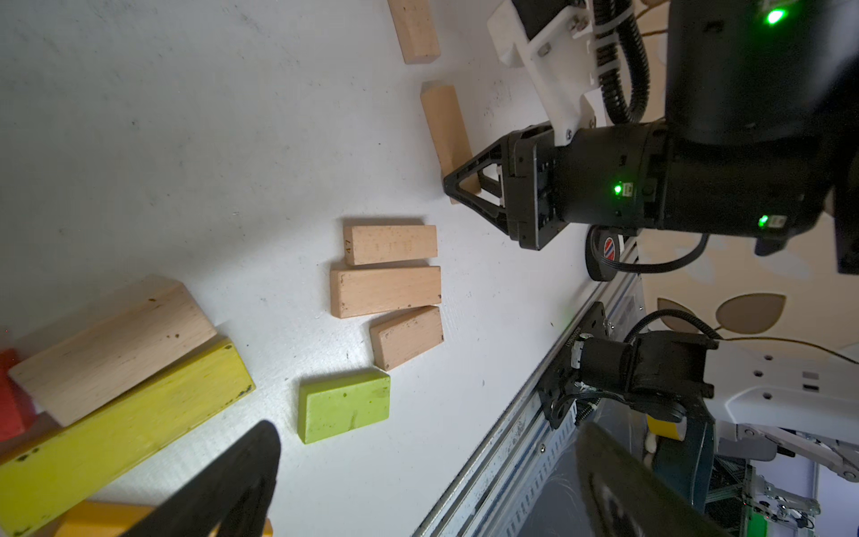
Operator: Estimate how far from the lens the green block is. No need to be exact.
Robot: About 194 mm
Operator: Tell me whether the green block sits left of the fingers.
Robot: Yes
